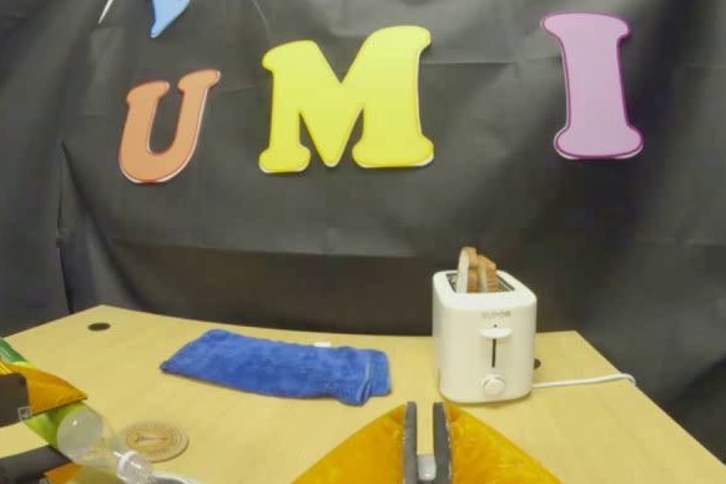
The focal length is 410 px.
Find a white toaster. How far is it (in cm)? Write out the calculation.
Position in the image: (483, 322)
Edge pixels: (433, 336), (534, 336)
Size in pixels = 534 − 433 = 101 px
True size ≈ 12.8 cm
Distance = focal length × true size ÷ size in pixels = 410 × 12.8 ÷ 101 = 52.0 cm
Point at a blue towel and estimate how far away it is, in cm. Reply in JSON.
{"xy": [261, 366], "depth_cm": 59.3}
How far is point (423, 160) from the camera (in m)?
0.702
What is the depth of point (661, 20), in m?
0.520
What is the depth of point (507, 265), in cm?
71.6
